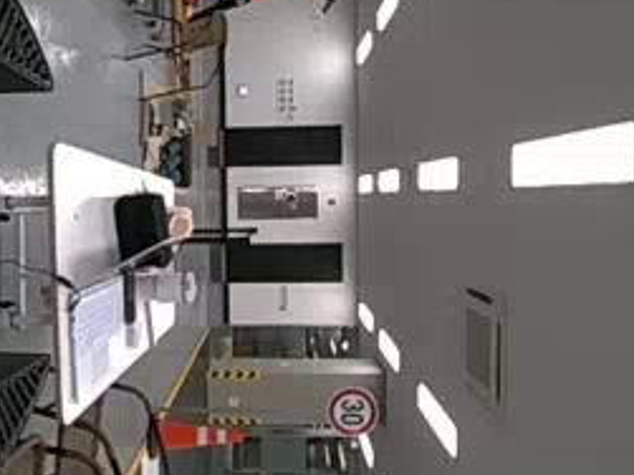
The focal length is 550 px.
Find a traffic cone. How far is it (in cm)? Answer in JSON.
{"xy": [185, 435], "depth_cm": 461.2}
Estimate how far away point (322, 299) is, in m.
10.057
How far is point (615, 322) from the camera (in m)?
2.506
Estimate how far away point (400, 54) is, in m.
6.810
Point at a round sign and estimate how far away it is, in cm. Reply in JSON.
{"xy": [352, 408], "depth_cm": 478.1}
